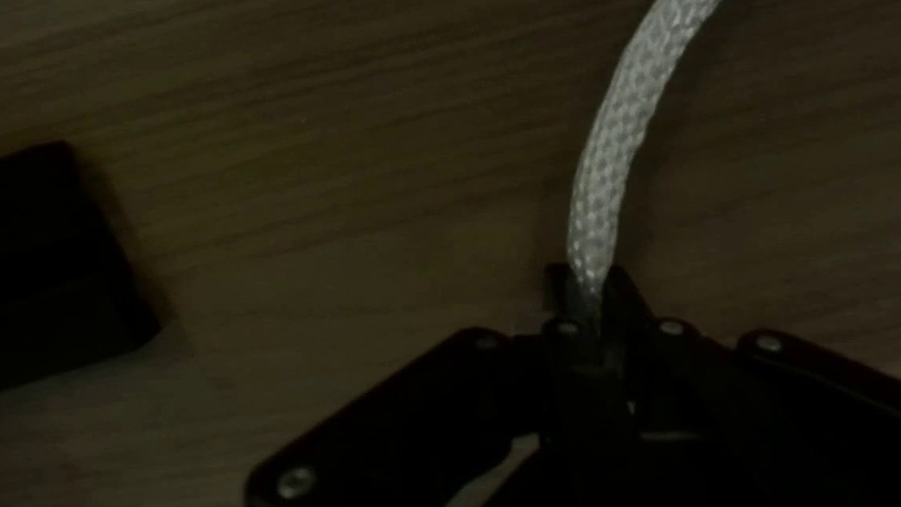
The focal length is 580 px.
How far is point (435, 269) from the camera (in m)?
0.19
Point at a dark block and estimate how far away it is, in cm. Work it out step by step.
Position in the image: (42, 268)
Endpoints: (5, 156), (69, 369)
Apparent size = sqrt((69 - 5)^2 + (369 - 156)^2) = 222 px
Real size: about 6.7 cm
Distance from the camera = focal length * real size / apparent size = 580 * 6.7 / 222 = 17.5 cm
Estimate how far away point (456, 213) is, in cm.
18.3
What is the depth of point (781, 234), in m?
0.18
